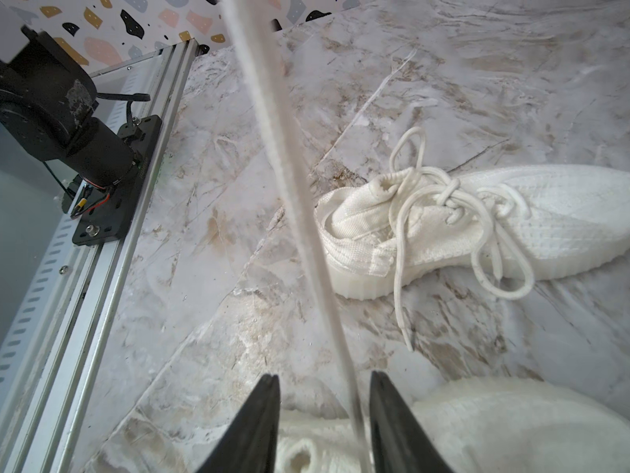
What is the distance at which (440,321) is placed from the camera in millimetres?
198

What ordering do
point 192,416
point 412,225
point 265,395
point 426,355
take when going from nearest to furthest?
point 265,395 → point 412,225 → point 426,355 → point 192,416

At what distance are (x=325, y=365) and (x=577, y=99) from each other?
0.34 meters

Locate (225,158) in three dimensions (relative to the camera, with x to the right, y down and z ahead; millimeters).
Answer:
(-114, -93, 344)

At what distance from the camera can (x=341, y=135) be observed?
0.31 meters

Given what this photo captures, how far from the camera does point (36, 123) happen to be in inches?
10.41

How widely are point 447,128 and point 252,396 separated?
0.964 feet

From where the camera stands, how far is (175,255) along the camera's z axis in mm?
293

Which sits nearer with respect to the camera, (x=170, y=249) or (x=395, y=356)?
(x=395, y=356)

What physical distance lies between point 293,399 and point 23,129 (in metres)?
0.35

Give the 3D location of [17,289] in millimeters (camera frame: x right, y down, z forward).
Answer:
(-354, 59, 329)

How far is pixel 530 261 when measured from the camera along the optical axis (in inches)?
7.00

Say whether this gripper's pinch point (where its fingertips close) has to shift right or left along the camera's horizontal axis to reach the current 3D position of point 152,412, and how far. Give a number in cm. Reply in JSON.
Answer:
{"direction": "left", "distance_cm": 13.8}

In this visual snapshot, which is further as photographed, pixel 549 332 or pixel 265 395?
pixel 549 332

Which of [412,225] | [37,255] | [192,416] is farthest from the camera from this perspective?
[37,255]

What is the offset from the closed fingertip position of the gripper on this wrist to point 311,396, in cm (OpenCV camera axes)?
(-0.7, 6.1, 10.3)

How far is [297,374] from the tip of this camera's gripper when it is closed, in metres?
0.12

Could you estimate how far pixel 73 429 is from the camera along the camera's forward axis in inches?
9.28

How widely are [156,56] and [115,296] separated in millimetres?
466

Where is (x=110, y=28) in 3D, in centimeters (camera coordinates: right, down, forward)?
(-38.7, -36.7, 51.3)

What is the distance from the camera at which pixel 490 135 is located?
0.26 meters

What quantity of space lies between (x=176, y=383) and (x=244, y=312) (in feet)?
0.25

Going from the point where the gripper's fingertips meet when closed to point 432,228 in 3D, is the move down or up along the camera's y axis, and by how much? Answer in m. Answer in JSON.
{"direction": "up", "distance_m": 0.055}

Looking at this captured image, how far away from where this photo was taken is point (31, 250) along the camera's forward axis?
0.36 meters

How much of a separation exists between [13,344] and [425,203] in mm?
430

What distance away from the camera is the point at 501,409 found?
14.0 centimetres

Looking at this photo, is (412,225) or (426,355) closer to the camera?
(412,225)
